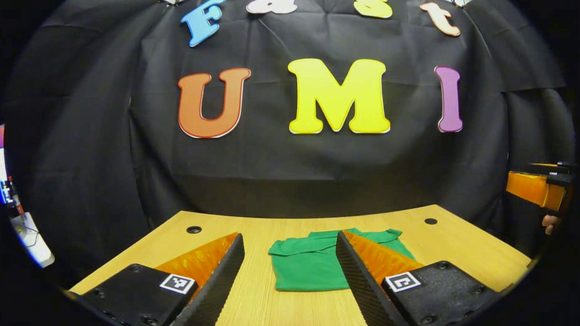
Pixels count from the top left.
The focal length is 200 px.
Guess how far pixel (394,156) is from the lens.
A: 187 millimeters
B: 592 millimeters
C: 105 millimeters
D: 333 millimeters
B
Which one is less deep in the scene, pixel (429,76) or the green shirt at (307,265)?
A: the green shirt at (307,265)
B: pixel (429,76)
A
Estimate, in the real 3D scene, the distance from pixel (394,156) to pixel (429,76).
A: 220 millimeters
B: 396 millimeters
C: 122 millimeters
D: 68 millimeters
B
